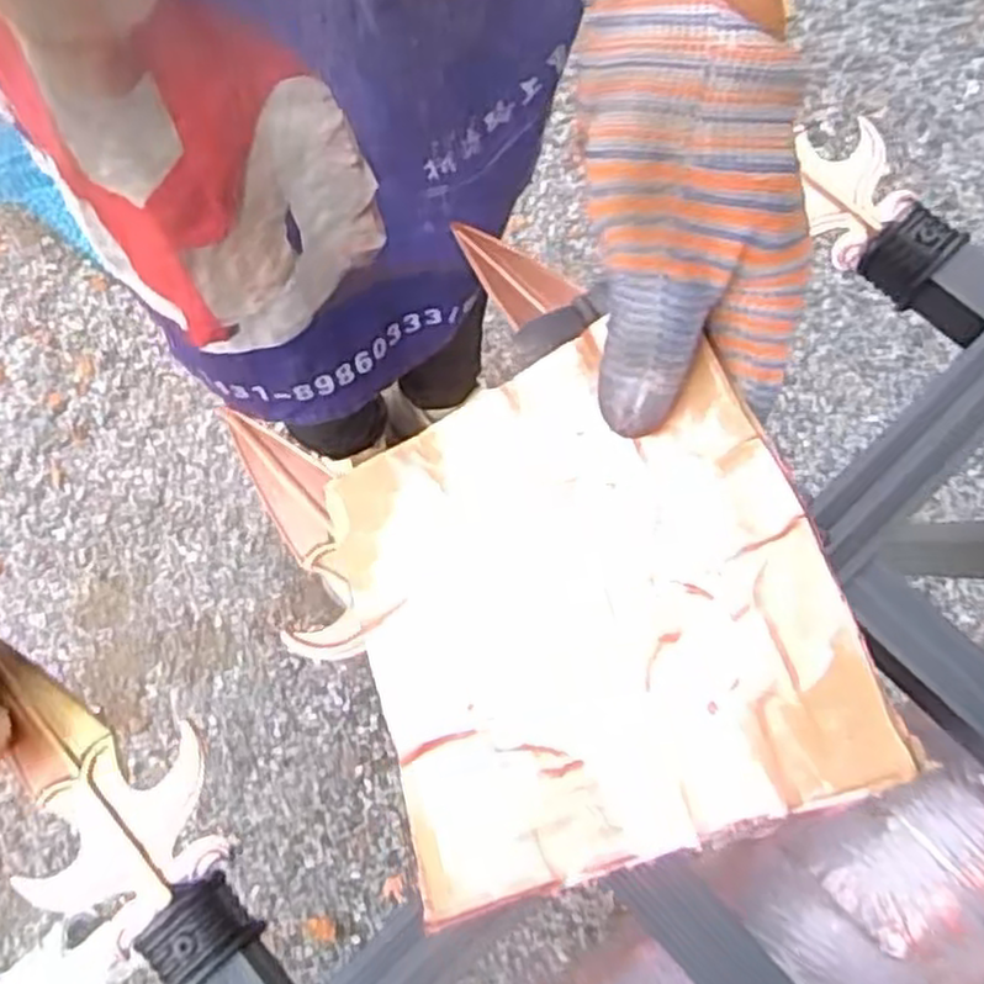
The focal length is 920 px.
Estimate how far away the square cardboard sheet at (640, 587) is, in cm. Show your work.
Edge pixels: (566, 343), (717, 839)
True size ≈ 16.4 cm
Size in the image = √((717 - 566)² + (839 - 343)²) = 518 px
Distance from the camera = focal length · true size / size in the image = 920 · 16.4 / 518 = 29.1 cm
